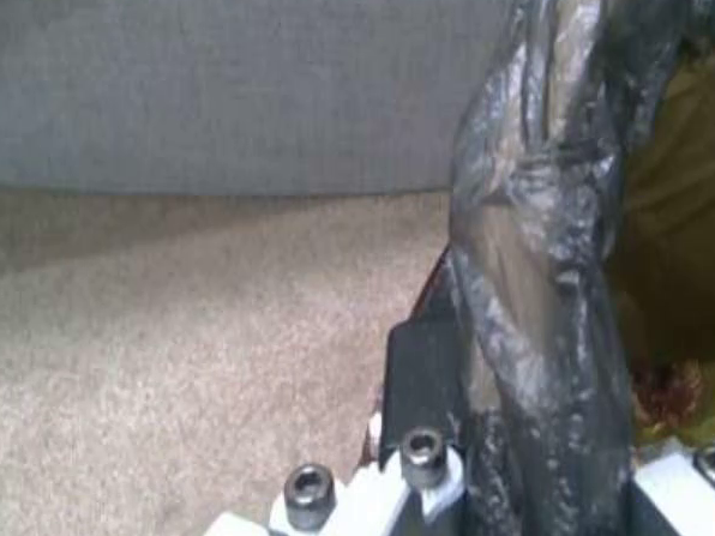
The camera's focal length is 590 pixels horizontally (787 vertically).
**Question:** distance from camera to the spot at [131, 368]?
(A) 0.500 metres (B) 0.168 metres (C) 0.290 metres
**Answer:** A

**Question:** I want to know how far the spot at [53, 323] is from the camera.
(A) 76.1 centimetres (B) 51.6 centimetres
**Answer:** B

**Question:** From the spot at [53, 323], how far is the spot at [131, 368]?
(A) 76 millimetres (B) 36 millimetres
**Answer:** A

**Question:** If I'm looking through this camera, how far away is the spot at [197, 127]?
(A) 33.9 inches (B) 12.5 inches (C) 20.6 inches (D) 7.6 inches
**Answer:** C

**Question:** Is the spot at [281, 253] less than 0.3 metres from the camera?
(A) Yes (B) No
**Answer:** B

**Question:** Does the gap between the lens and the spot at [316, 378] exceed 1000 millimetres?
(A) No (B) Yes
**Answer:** A

